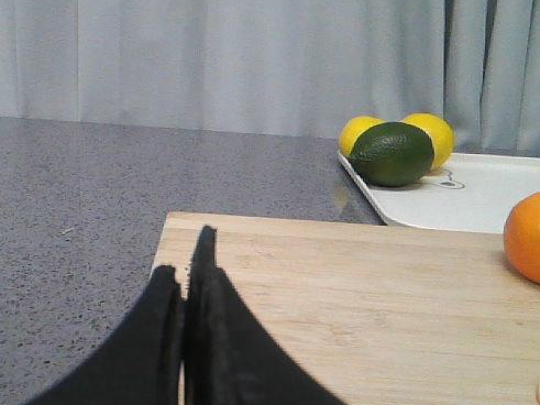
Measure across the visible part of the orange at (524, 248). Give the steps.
Actual size ≈ 4.8 cm
Opposite edges: (524, 199), (524, 275)
Size in the image = 275 - 199 = 76 px
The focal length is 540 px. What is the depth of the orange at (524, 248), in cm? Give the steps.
Distance = focal length · actual size / size in the image = 540 · 4.8 / 76 = 34.1 cm
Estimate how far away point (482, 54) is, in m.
0.74
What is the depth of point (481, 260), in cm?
37.0
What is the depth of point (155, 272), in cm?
11.6
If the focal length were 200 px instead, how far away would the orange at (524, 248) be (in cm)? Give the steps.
Distance = focal length · actual size / size in the image = 200 · 4.8 / 76 = 12.6 cm
